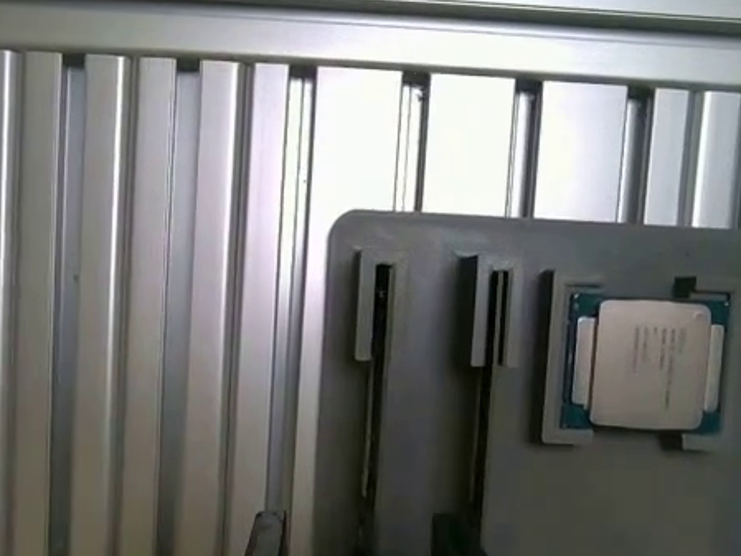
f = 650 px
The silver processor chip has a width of 38 millimeters.
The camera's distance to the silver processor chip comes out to 210 millimeters.
